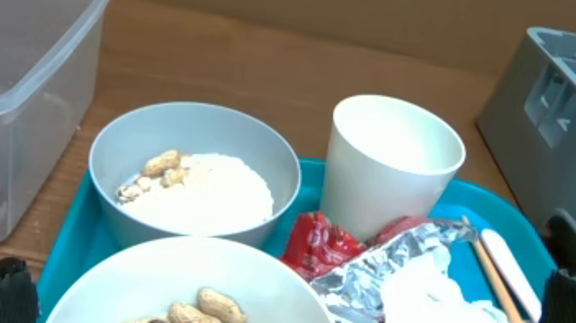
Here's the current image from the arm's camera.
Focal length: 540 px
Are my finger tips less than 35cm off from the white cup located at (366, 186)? Yes.
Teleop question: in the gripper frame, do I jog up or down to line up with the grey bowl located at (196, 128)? Down.
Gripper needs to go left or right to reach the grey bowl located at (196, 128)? Left.
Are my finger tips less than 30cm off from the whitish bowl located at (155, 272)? Yes.
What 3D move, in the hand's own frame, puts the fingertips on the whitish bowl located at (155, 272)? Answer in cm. Left: 6.1cm; down: 10.7cm; forward: 11.3cm.
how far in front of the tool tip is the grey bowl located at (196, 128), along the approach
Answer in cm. 23.6cm.
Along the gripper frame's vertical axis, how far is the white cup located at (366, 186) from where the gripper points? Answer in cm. Down: 9.2cm.
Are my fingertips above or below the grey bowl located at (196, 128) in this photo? Below.
